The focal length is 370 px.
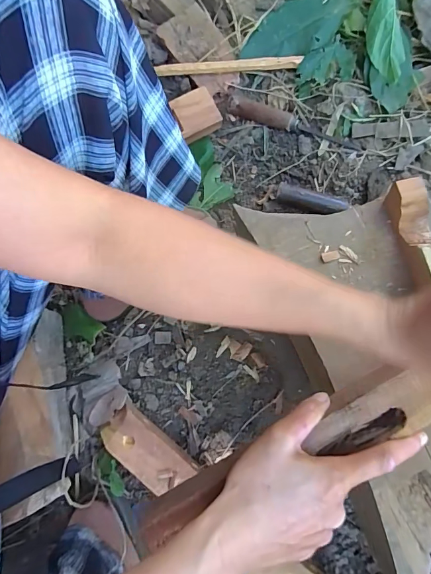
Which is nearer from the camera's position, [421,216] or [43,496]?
[421,216]

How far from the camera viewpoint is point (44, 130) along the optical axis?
0.289 m

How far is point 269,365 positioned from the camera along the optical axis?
0.551m

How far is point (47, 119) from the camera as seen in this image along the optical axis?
284 mm

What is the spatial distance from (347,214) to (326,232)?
0.119ft

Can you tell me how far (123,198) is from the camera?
0.256m

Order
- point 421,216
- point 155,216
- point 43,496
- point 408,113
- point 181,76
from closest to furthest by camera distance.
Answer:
point 155,216 < point 421,216 < point 43,496 < point 408,113 < point 181,76

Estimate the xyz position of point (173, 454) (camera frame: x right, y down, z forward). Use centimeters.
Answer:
(-4.7, 21.1, 51.5)

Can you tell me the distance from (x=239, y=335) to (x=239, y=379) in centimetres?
6.4

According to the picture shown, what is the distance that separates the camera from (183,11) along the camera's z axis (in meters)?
0.647

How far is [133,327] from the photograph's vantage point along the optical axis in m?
0.611

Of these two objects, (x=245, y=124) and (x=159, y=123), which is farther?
(x=245, y=124)

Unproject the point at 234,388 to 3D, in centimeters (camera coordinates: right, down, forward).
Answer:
(3.4, 14.3, 55.8)

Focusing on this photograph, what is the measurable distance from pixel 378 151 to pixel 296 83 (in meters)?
0.193

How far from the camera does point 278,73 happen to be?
2.066ft

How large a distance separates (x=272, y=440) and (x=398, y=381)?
0.360ft

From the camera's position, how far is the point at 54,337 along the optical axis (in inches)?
23.26

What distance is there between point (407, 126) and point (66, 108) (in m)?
0.520

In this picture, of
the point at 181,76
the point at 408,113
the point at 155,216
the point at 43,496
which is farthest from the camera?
the point at 181,76

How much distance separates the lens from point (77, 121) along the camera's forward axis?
0.969 ft

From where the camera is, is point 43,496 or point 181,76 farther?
point 181,76

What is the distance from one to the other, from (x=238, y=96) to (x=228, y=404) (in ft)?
1.710

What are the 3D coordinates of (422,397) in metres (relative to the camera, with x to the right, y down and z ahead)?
(0.166, 0.087, 0.284)
